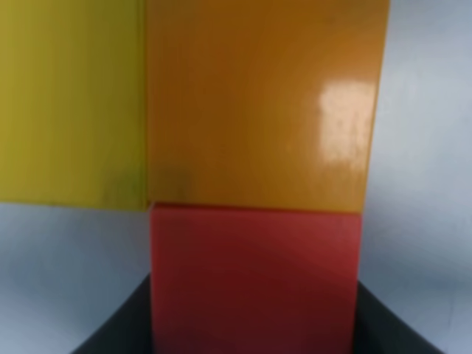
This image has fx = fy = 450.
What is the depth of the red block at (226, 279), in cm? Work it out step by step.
Actual span ~ 3.6 cm
Opposite edges: (151, 279), (356, 279)
Span in the image = 356 - 151 = 205 px
Depth = focal length * actual span / span in the image = 450 * 3.6 / 205 = 7.9 cm
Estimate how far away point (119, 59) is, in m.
0.075
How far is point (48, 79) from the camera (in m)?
0.077
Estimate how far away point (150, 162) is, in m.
0.076
